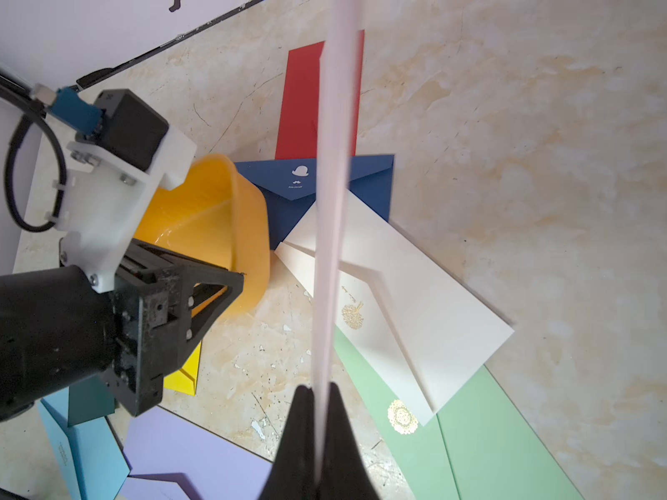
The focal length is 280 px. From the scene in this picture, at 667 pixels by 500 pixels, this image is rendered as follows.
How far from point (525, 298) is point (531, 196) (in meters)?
0.087

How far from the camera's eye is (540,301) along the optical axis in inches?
9.95

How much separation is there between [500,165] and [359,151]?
144 mm

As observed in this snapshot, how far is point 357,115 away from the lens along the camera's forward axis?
341 mm

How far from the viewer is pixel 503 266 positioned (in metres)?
0.266

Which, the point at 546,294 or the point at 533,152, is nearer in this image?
the point at 546,294

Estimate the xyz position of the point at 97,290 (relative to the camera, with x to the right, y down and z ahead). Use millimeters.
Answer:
(-128, 20, 144)

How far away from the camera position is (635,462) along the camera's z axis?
22.1 centimetres

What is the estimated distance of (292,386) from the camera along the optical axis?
30.8 centimetres

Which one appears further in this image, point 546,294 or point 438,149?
point 438,149

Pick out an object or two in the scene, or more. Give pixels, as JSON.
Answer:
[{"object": "pink envelope", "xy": [330, 173]}]

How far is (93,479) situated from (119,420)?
0.078 metres

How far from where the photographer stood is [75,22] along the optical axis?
47.2 centimetres

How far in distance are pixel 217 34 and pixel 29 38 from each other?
0.405 metres

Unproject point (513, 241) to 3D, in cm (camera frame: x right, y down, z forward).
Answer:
(16.2, -0.8, 26.7)

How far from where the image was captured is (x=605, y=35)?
27.4cm

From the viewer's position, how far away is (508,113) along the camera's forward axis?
28.8cm

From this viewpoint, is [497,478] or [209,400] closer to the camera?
[497,478]
